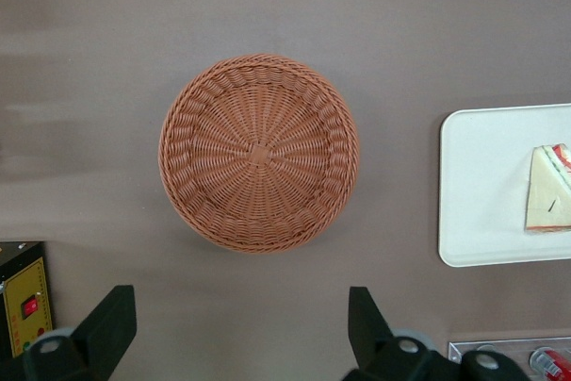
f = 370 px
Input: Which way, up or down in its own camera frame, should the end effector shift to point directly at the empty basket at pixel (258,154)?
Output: up
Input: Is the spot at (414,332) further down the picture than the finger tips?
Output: yes
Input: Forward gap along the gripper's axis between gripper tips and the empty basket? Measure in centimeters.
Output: about 42.1 cm
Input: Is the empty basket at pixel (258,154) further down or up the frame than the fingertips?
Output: up
